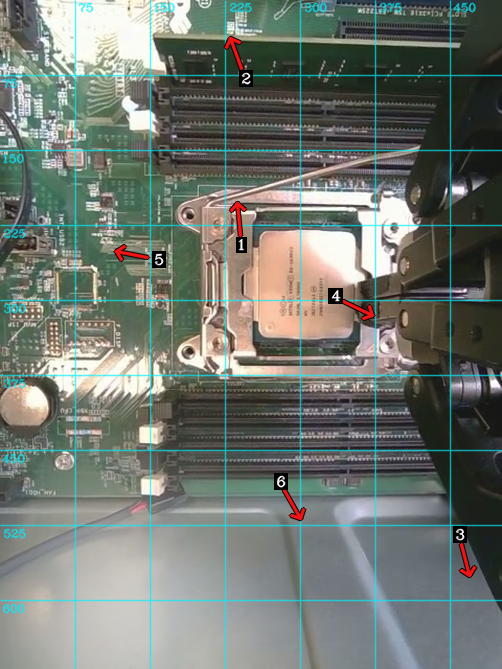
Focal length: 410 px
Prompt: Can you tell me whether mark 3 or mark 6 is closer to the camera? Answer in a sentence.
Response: That would be mark 3.

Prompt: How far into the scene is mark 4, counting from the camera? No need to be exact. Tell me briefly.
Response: About 15 centimeters from the camera.

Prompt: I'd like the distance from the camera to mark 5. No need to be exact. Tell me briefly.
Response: Estimated at 17 centimeters.

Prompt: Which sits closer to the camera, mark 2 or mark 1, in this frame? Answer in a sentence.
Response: Mark 2 is in front.

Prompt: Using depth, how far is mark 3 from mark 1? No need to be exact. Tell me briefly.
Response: About 16 centimeters apart.

